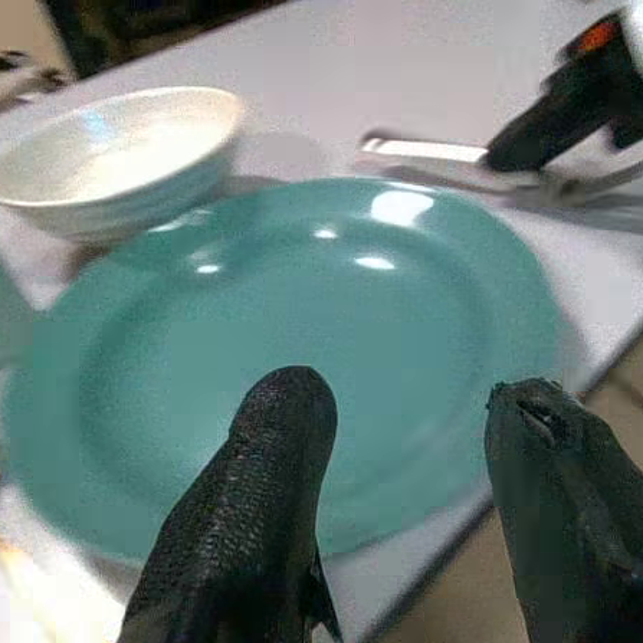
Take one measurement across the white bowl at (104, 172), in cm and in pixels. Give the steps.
Real size ≈ 13.3 cm
Edges: (15, 210), (243, 114)
Size in the image = √((243 - 15)² + (210 - 114)²) = 247 px
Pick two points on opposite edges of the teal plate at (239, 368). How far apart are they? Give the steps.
Real size ≈ 21.4 cm
Edges: (15, 375), (556, 359)
Size in the image = √((556 - 15)² + (375 - 359)²) = 541 px
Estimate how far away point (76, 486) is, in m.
0.203
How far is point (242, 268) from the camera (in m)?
0.311
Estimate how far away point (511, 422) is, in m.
0.090
